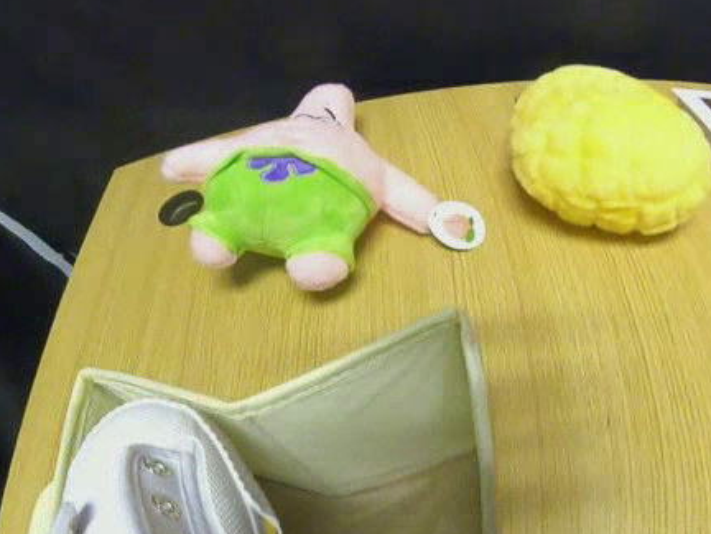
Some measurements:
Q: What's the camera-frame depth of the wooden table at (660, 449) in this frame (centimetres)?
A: Roughly 29cm.
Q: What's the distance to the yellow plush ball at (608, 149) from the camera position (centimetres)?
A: Approximately 35cm.
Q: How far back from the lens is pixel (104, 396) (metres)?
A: That's 0.23m.
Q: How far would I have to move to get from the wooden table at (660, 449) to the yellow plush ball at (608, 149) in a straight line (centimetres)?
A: Looks like 23cm.
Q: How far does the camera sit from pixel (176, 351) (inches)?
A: About 18in from the camera.
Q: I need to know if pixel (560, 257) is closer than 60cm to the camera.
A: yes
